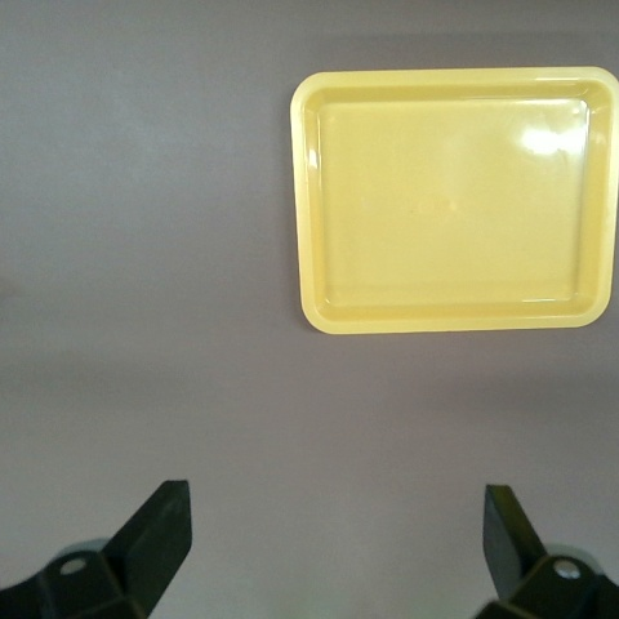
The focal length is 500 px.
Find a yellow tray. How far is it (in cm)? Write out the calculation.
Pixel: (455, 190)
Endpoints: (297, 203), (617, 196)
Span in pixels = √((617 − 297)² + (203 − 196)²) = 320 px
True span ≈ 33.3 cm
Distance = focal length × true span ÷ span in pixels = 500 × 33.3 ÷ 320 = 52.0 cm
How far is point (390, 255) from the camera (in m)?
0.553
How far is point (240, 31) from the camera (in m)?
0.501
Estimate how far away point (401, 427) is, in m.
0.597
